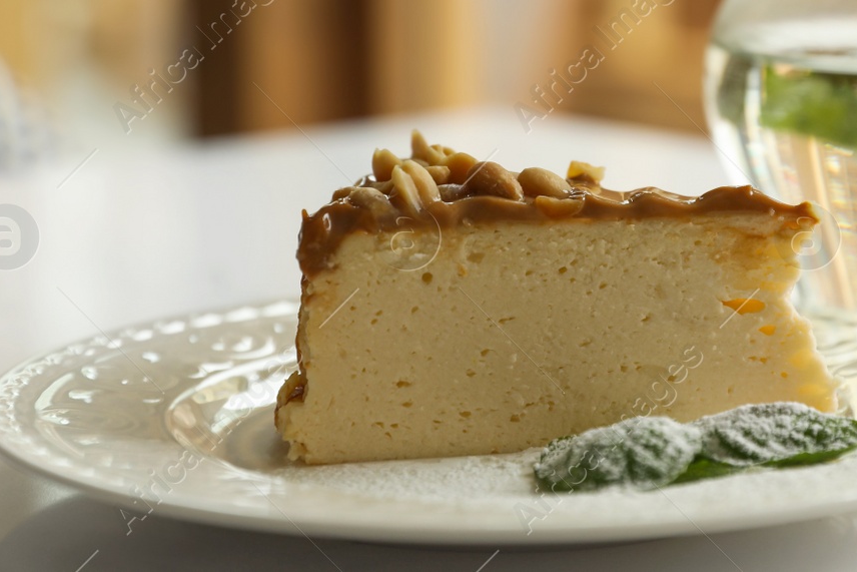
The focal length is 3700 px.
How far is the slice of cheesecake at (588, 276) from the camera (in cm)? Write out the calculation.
Opposite edges: (273, 413), (832, 378)
True span ≈ 14.2 cm
Span in the image = sqrt((832 - 273)^2 + (413 - 378)^2) = 560 px
Depth = focal length * true span / span in the image = 3700 * 14.2 / 560 = 93.8 cm
